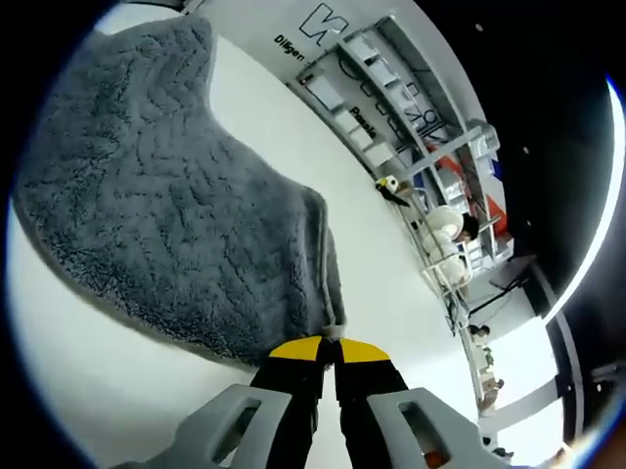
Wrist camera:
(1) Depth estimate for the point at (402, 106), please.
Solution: About 164.1 cm
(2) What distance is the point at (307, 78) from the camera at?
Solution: About 155.0 cm
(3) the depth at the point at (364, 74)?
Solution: About 168.6 cm
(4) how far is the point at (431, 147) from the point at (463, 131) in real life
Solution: About 57.2 cm
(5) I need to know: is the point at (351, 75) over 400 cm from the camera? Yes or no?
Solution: No
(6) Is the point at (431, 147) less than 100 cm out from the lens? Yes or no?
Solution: No
